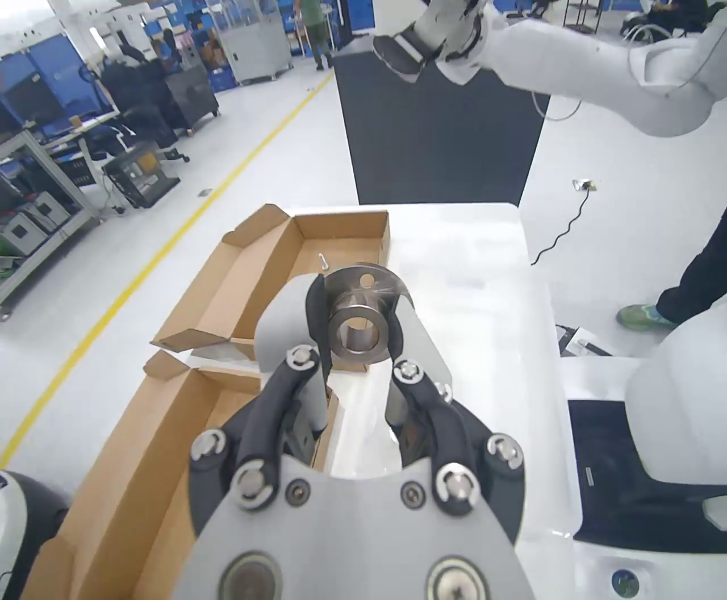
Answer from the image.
Please report the distance between the lens and the flange @ (341, 284). Give it in centimeters.
Answer: 13
Guess how far pixel (337, 154) is from the lens. Give it in centimeters.
Answer: 252
Work out how far pixel (362, 23) is from the camera's viewpoint. Give it in centimeters.
Answer: 522
Tell me how far into the scene pixel (285, 361) sits, measured from the camera. Give it in centimeters.
Answer: 9
Say whether pixel (285, 152) is located less than 200cm from the camera that shot this. Return a boolean.
Answer: false
Pixel (404, 324) or pixel (159, 40), farther from camera?
Answer: pixel (159, 40)
Tell me the distance from the camera to pixel (512, 111). Give it in centimeters.
Answer: 89
